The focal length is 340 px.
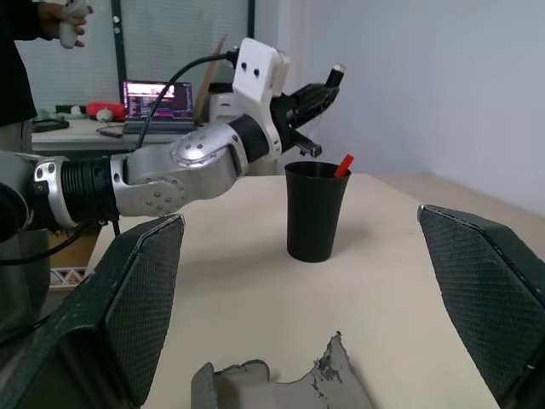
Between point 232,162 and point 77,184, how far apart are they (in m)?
0.143

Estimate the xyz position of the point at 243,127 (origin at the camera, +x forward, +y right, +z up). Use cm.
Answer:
(33.6, -2.6, 7.6)

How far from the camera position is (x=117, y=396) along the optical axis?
0.064m

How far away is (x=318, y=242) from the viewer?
0.434 metres

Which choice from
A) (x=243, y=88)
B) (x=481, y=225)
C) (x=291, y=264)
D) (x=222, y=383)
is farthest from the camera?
(x=291, y=264)

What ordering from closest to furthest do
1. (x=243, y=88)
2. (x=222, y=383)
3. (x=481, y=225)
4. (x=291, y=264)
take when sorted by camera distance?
(x=481, y=225) < (x=222, y=383) < (x=243, y=88) < (x=291, y=264)

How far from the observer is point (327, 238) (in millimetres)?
439

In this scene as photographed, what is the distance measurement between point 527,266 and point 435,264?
0.097ft

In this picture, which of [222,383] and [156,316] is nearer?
[156,316]

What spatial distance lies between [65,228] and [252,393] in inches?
8.73

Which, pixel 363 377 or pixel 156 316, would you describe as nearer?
pixel 156 316

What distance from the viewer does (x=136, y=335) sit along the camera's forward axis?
6.7 cm

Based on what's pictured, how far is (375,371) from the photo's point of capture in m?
0.274

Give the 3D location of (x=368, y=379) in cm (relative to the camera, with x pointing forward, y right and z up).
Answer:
(26.7, 7.9, -14.1)

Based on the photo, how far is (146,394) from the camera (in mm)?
70

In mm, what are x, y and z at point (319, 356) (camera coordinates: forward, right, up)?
(286, 43, -131)

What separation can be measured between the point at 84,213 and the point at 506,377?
0.326 meters

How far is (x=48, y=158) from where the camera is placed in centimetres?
30.8

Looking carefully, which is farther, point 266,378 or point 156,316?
point 266,378

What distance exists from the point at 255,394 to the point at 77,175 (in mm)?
239

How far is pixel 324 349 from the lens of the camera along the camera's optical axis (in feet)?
0.963

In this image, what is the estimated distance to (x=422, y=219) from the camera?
0.327 ft

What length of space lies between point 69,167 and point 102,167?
29 millimetres
